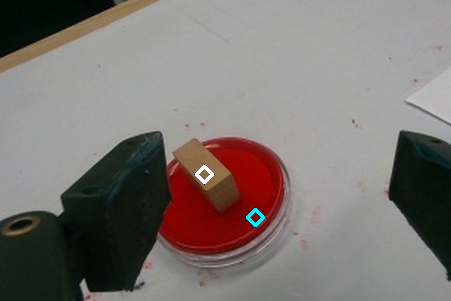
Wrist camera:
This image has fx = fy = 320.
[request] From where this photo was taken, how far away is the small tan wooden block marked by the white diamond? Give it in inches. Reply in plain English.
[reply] The camera is 6.1 inches from the small tan wooden block marked by the white diamond.
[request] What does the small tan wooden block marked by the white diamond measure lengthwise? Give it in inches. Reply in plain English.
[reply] I'd say 1.6 inches.
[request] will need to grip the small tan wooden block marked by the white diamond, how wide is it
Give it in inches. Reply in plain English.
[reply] Probably around 0.6 inches.
